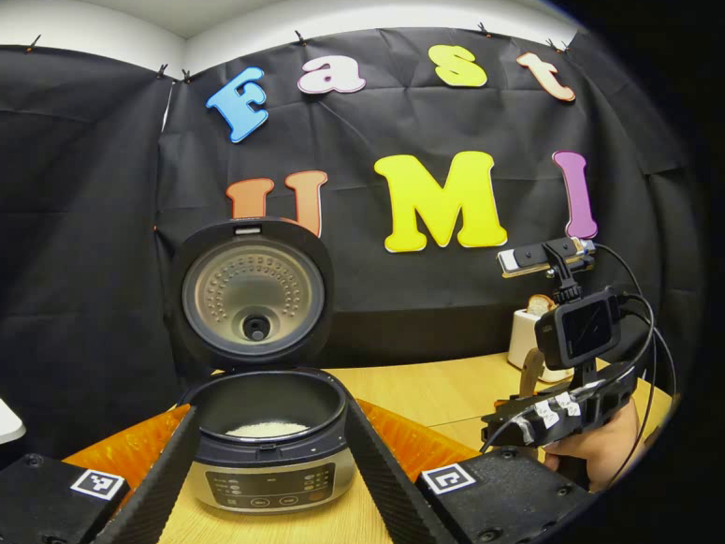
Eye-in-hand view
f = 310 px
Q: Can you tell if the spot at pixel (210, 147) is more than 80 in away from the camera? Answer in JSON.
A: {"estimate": false}
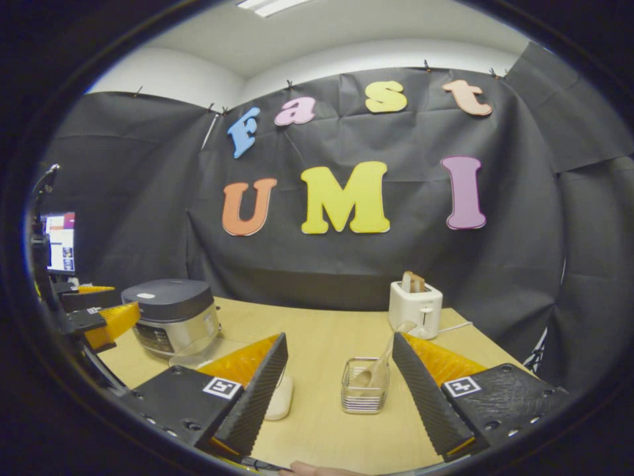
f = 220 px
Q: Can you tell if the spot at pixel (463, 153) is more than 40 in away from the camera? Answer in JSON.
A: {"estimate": false}
